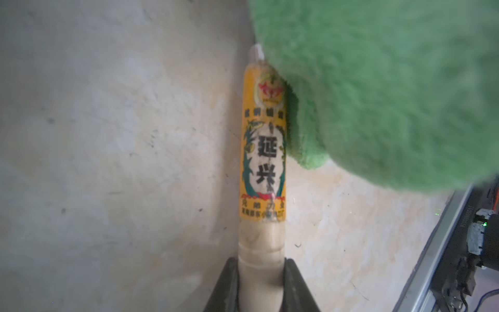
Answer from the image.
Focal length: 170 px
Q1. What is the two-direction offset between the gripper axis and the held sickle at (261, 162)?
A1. You'd move 3 mm to the right and 55 mm up.

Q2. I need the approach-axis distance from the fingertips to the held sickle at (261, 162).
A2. The held sickle at (261, 162) is 5 mm ahead.

